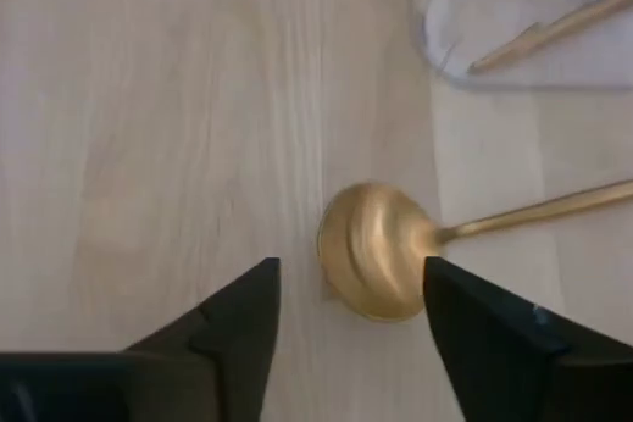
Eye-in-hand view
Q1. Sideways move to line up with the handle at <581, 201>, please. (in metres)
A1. Right 0.102 m

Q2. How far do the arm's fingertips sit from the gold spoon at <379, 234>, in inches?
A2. About 1.1 in

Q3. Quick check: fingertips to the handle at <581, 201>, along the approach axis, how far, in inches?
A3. About 2.3 in

